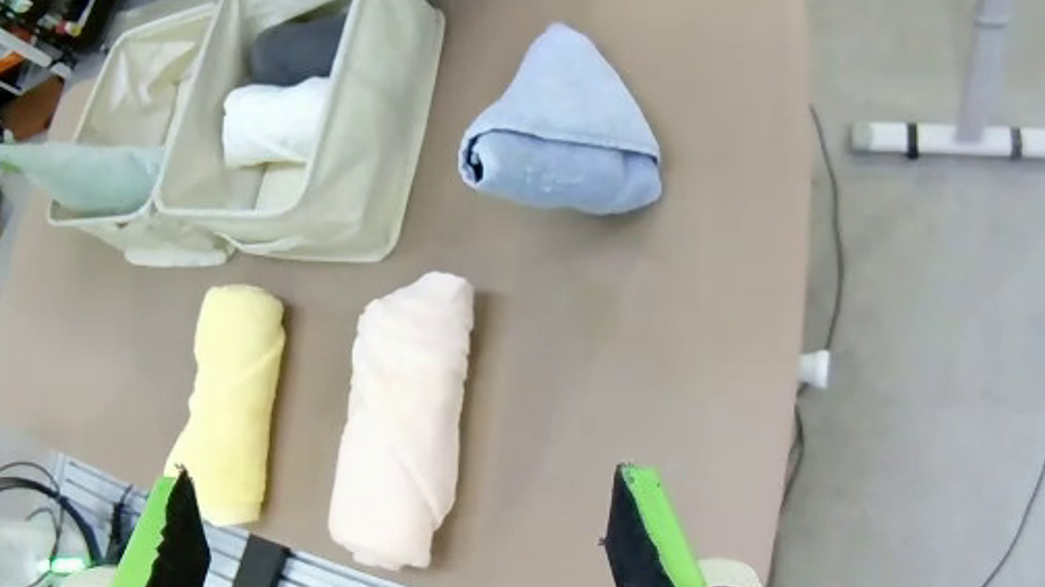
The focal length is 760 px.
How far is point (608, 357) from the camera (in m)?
0.58
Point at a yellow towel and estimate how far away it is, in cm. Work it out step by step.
Location: (220, 446)
Opposite edges: (210, 521), (239, 286)
Apparent span = √((239 - 210)² + (521 - 286)²) = 237 px
Actual span ≈ 23.0 cm
Distance from the camera = focal length · actual span / apparent span = 760 · 23.0 / 237 = 73.8 cm
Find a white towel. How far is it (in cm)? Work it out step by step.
Location: (397, 476)
Opposite edges: (383, 568), (425, 276)
Apparent span = √((425 - 383)² + (568 - 276)²) = 295 px
Actual span ≈ 23.6 cm
Distance from the camera = focal length · actual span / apparent span = 760 · 23.6 / 295 = 60.8 cm
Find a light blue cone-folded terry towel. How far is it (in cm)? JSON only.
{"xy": [567, 140], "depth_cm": 50.8}
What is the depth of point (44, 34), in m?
2.96
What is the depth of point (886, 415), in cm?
117.2
